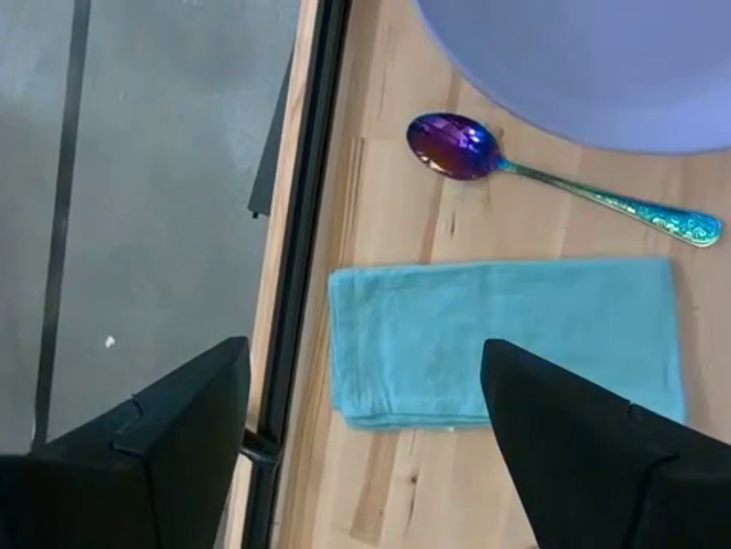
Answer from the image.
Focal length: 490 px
<question>The point at (389, 121) is less than 0.2m from camera, true?
1. No 2. Yes</question>
<answer>1</answer>
<question>Tell me the distance from the viewpoint to the point at (89, 444).
1. 0.058m 2. 0.277m 3. 0.164m 4. 0.097m</question>
<answer>1</answer>
<question>What depth would a depth sensor at the camera report for the point at (375, 37)?
1. 0.383m 2. 0.187m 3. 0.091m 4. 0.045m</question>
<answer>1</answer>
<question>camera to the point at (87, 243) distance pls
1. 0.767m 2. 1.570m</question>
<answer>2</answer>
<question>Now find how far the point at (482, 260) is from the point at (375, 37).
1. 0.290m 2. 0.190m</question>
<answer>2</answer>
<question>Please tell me the depth of the point at (628, 461) as seen from the camera.
1. 0.042m 2. 0.066m 3. 0.165m 4. 0.104m</question>
<answer>2</answer>
<question>Estimate how far from the lens the point at (273, 75) is.
1. 1.347m 2. 0.820m</question>
<answer>1</answer>
